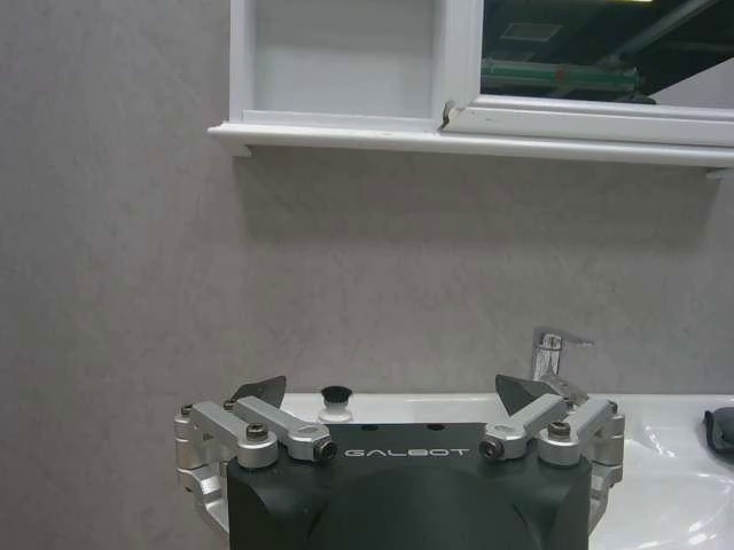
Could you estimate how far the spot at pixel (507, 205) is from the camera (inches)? Estimated at 28.2 inches.
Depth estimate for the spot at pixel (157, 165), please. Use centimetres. The camera is 67.2 centimetres from the spot at pixel (157, 165).
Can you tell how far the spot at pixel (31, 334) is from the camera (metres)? 0.689 metres, roughly.
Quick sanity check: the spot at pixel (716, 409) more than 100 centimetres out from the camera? no
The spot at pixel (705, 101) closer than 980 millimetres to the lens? yes
